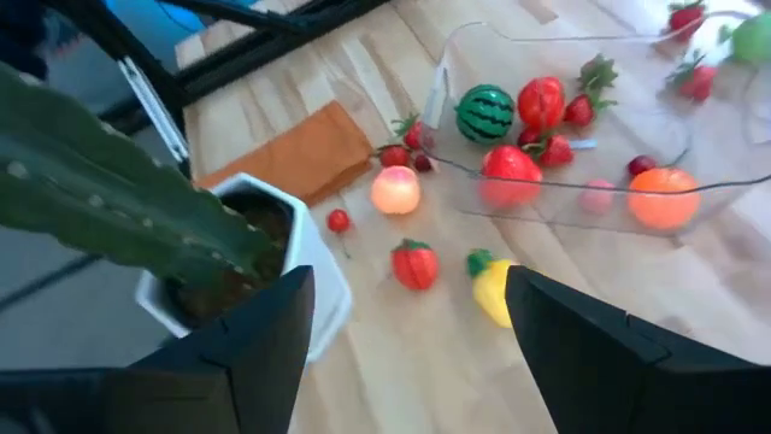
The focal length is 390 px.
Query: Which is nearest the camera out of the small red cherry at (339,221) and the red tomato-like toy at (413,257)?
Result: The red tomato-like toy.
